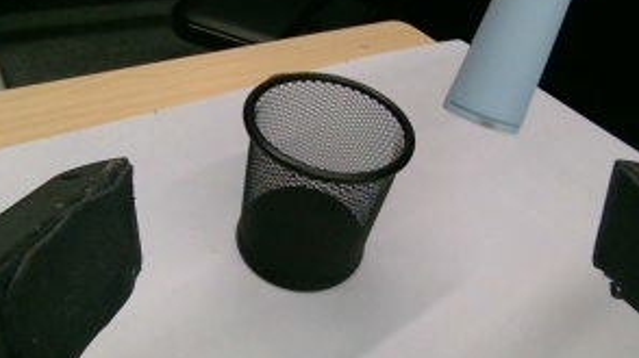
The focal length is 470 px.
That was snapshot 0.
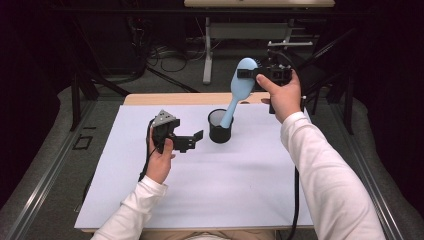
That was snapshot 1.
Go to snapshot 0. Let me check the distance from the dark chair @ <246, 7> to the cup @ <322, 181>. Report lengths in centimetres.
92.6 centimetres.
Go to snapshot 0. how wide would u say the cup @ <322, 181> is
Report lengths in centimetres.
7.5 centimetres.
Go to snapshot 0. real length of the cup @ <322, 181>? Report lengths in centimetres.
12.6 centimetres.
